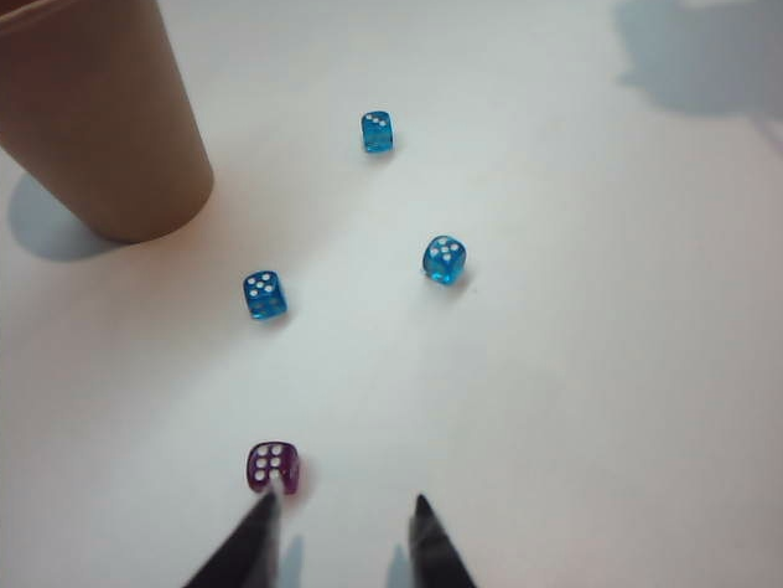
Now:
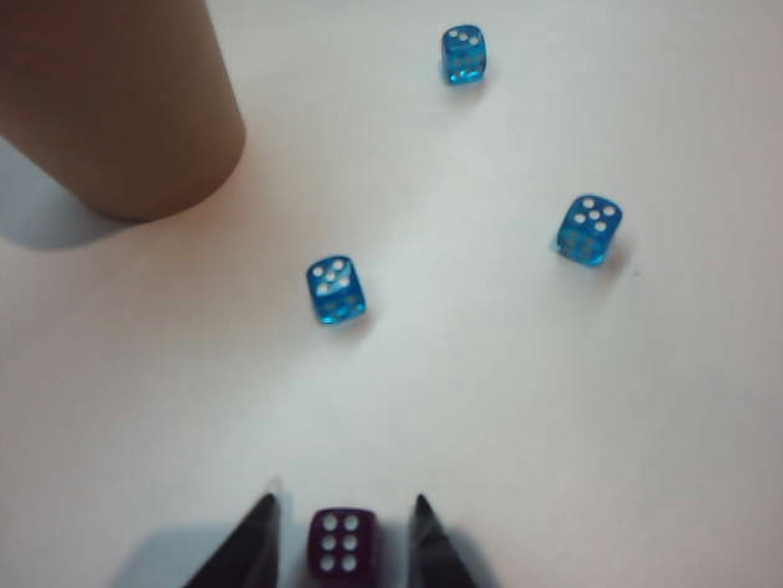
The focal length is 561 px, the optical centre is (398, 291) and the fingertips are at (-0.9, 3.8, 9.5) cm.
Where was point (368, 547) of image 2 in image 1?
[288, 465]
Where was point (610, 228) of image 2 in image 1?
[452, 259]
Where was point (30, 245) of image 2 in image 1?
[44, 256]
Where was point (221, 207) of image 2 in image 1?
[191, 235]
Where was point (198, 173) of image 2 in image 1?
[173, 207]
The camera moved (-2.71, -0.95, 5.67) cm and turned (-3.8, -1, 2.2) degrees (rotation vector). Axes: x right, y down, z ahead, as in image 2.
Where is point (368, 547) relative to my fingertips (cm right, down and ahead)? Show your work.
Same point in image 1: (288, 465)
Lens distortion: small
Corrected for the turn = (288, 465) rotated by (3.8, 1, -2.2) degrees = (306, 428)
Parallax in y = 428 - 547 = -119 px
Pixels from centre = 428 - 291 = 137 px
Depth = (focal length * move down - pixels from centre * move ahead) / parallax = (561 * (-0.95) - 137 * 5.67) / (-119) = (-532.95 - 776.79) / (-119) = -1309.74 / (-119) = 11.0 cm
Right of the camera = (x - centre x) * depth / focal length = (368 - 398) * 11.0 / 561 = -0.6 cm
Down from the camera = (y - centre y) * depth / focal length = (547 - 291) * 11.0 / 561 = 5.0 cm
Offset = (right, down, depth) - fingertips = (-0.6, 5.0, 11.0) - (-0.9, 3.8, 9.5) = (0.3, 1.2, 1.5) cm
Between the fingers? maybe
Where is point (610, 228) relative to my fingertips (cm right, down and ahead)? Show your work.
Same point in image 1: (452, 259)
Lens distortion: small
Corrected for the turn = (452, 259) rotated by (3.8, 1, -2.2) degrees = (460, 219)
Parallax in x = 460 - 610 = -150 px
Pixels from centre = 460 - 398 = 62 px
Depth = (focal length * move right - pixels from centre * move ahead) / parallax = (561 * (-2.71) - 62 * 5.67) / (-150) = (-1520.31 - 351.54) / (-150) = -1871.85 / (-150) = 12.5 cm
Right of the camera = (x - centre x) * depth / focal length = (610 - 398) * 12.5 / 561 = 4.7 cm
Down from the camera = (y - centre y) * depth / focal length = (228 - 291) * 12.5 / 561 = -1.4 cm
Offset = (right, down, depth) - fingertips = (4.7, -1.4, 12.5) - (-0.9, 3.8, 9.5) = (5.6, -5.2, 3.0) cm
Between the fingers? no
